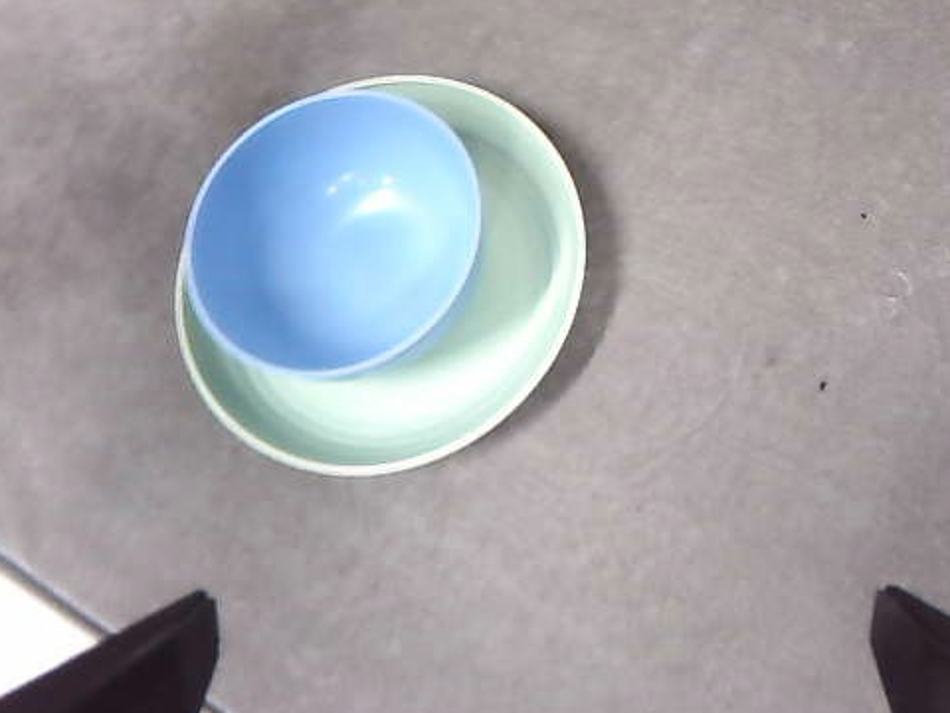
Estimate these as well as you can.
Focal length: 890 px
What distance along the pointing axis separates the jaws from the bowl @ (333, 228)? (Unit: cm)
34.1 centimeters.

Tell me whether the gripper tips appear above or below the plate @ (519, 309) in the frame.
Below.

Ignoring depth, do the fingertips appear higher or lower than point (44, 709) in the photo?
Higher.

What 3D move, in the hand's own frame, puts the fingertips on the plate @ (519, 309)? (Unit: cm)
1.2 centimeters to the left / 3.8 centimeters down / 30.1 centimeters forward.

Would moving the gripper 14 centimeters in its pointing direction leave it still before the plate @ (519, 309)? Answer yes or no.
Yes.

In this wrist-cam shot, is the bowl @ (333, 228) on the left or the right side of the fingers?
Left.

